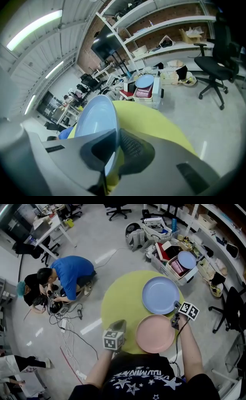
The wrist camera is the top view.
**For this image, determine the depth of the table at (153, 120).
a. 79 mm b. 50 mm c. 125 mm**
c

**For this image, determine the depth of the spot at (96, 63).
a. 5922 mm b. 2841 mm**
b

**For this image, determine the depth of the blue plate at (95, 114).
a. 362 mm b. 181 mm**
b

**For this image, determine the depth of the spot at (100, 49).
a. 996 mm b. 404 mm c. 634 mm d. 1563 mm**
d

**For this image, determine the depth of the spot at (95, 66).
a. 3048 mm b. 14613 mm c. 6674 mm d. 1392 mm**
a

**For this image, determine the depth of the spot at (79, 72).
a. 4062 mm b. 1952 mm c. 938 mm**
a

